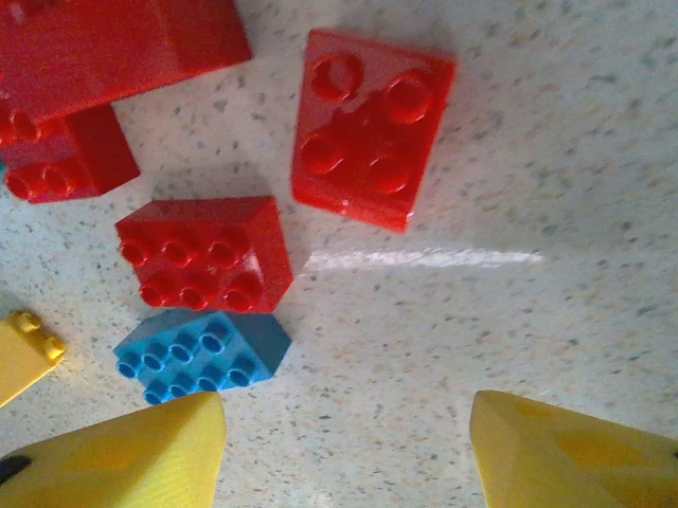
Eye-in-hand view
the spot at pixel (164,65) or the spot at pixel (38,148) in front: the spot at pixel (164,65)
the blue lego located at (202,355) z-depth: 14.9 centimeters
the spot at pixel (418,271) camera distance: 12.9 centimeters
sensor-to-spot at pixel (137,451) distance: 6.9 centimeters
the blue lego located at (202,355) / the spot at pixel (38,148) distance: 8.2 centimeters
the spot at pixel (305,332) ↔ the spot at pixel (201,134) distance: 7.8 centimeters
